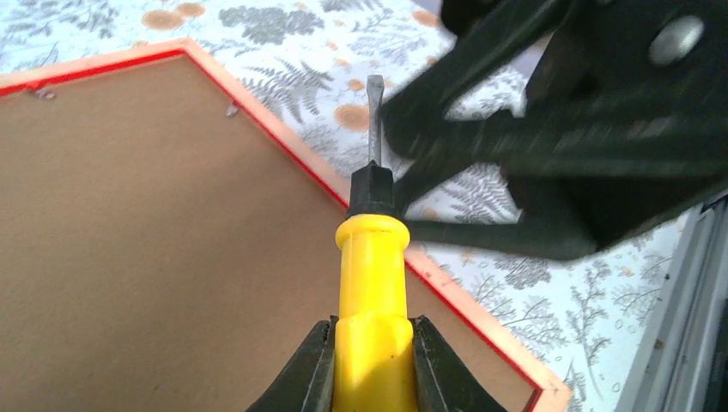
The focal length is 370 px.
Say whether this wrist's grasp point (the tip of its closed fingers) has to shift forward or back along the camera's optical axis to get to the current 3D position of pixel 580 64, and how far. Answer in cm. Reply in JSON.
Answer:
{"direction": "forward", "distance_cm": 2.0}

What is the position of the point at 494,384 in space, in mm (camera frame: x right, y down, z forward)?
(81, 112, 231)

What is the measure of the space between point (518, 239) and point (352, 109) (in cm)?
28.4

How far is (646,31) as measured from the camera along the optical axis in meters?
0.085

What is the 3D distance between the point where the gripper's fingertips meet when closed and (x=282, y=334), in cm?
14.1

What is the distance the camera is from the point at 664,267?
0.356m

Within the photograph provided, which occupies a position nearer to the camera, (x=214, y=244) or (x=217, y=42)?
(x=214, y=244)

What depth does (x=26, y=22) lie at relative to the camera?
345 mm

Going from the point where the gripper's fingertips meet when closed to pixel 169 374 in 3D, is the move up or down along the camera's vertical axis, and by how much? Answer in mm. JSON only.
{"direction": "down", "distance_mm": 54}

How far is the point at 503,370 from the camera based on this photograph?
239 millimetres

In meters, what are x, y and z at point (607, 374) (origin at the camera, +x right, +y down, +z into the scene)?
(0.177, 0.124, 0.269)

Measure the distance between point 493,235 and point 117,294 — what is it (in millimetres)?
206

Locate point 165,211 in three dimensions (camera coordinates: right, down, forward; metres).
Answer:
(-0.135, 0.005, 0.248)

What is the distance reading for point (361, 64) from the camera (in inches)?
17.44

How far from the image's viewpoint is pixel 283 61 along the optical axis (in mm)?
408

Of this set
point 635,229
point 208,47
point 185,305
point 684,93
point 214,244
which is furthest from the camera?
point 208,47

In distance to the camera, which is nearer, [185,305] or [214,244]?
[185,305]

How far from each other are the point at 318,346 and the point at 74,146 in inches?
11.09

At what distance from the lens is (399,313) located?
0.271 feet

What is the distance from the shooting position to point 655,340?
0.303m

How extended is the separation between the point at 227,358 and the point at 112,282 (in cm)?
8.1

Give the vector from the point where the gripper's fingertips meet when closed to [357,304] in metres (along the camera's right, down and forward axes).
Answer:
(-0.004, -0.012, -0.012)

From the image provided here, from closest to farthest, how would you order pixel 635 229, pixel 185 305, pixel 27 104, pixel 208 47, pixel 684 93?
pixel 684 93
pixel 635 229
pixel 185 305
pixel 27 104
pixel 208 47

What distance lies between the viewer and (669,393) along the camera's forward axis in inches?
11.29

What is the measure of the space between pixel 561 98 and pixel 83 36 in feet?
1.398

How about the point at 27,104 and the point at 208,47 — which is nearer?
the point at 27,104

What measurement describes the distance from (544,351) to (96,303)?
0.292 m
